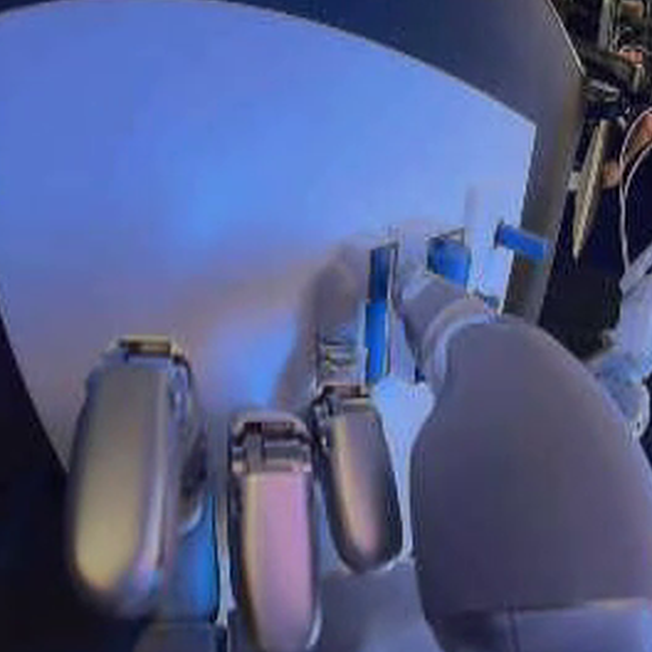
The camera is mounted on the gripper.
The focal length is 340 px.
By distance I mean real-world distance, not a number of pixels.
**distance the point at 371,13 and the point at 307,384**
About 12.3 cm apart.

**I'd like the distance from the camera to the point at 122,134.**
Maybe 7.0 cm.

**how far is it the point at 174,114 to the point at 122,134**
I'd say 1.4 cm.

